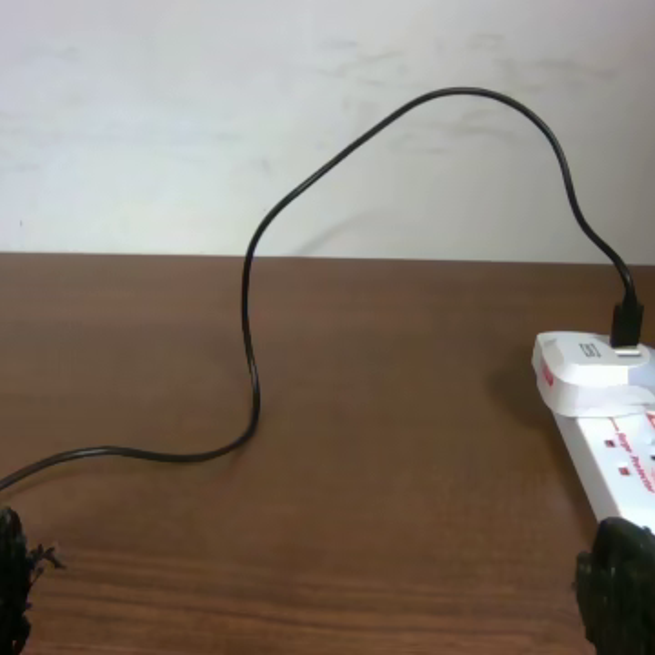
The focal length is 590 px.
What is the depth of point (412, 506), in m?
0.327
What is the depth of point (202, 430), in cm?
38.4
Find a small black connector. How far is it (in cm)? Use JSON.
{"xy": [630, 310], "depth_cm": 34.4}
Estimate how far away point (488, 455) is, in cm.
36.2
